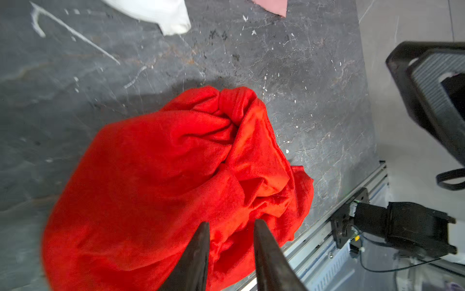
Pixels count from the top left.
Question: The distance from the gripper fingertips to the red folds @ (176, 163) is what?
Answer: 8.0 cm

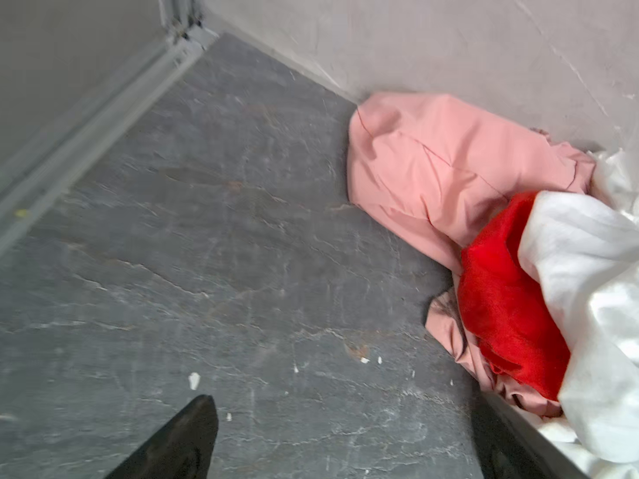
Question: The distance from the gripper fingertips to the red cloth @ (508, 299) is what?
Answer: 20.0 cm

